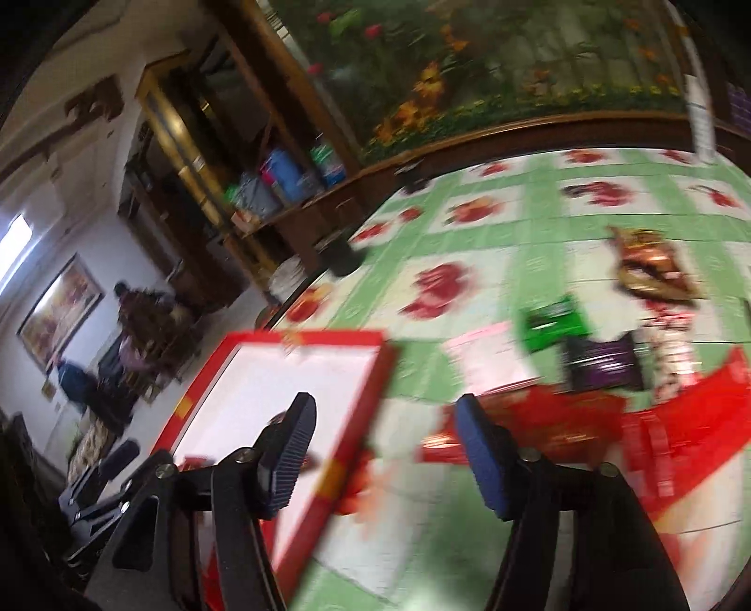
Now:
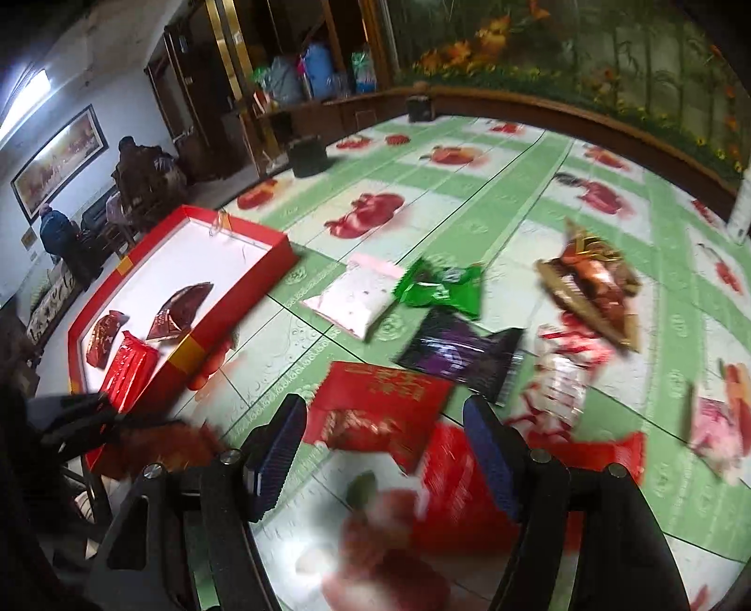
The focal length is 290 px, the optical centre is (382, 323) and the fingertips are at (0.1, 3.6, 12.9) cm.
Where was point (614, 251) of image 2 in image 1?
[657, 233]
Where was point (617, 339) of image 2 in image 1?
[687, 298]
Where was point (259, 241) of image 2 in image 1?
[349, 345]
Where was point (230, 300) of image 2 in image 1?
[361, 409]
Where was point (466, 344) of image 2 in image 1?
[612, 352]
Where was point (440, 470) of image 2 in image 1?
[639, 452]
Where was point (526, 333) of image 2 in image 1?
[631, 329]
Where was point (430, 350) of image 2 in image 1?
[591, 369]
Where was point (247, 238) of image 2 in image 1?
[330, 346]
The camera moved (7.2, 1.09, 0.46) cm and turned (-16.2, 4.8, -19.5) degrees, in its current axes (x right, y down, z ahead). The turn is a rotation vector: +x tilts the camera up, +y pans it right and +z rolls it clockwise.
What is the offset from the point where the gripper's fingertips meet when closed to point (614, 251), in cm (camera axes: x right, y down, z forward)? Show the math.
Same point in image 1: (657, 233)
Lens distortion: too large to triangulate
Depth by eye ≈ 13.4 cm
Right of the camera ≈ 14.5 cm
Down from the camera ≈ -4.5 cm
Offset = (right, down, depth) - fingertips = (14.5, -4.5, 13.4) - (0.1, 3.6, 12.9) = (14.4, -8.1, 0.5) cm
Between the fingers? no
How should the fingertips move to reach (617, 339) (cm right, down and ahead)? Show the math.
Same point in image 1: (687, 298)
Lens distortion: too large to triangulate
Depth by eye ≈ 13.2 cm
Right of the camera ≈ 14.2 cm
Down from the camera ≈ 1.0 cm
Offset = (right, down, depth) - fingertips = (14.2, 1.0, 13.2) - (0.1, 3.6, 12.9) = (14.1, -2.6, 0.3) cm
Between the fingers? no
